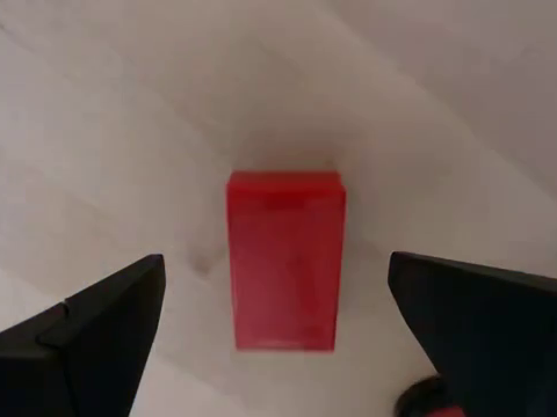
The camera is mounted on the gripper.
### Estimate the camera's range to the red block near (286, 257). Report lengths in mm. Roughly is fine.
117 mm

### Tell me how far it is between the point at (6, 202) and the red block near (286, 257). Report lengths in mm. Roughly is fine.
102 mm

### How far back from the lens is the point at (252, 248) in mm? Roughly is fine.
116 mm

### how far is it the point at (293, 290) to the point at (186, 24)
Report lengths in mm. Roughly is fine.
85 mm

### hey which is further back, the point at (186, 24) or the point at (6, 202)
The point at (6, 202)

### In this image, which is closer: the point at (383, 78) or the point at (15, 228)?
The point at (383, 78)

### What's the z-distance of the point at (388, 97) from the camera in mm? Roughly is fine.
113 mm

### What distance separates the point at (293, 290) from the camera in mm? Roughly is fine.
121 mm

